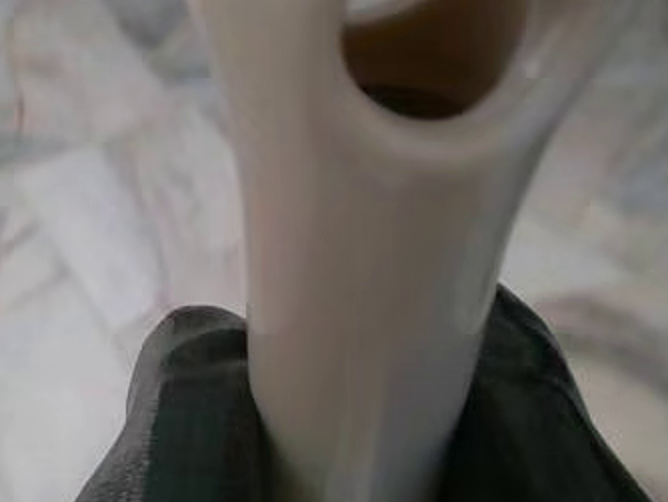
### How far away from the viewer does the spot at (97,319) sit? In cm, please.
100.3

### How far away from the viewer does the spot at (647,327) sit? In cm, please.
99.2

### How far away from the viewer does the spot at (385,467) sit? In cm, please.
7.4

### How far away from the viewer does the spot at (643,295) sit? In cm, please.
102.4

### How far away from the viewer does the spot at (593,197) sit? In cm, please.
113.6

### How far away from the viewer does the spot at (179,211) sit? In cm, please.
112.4

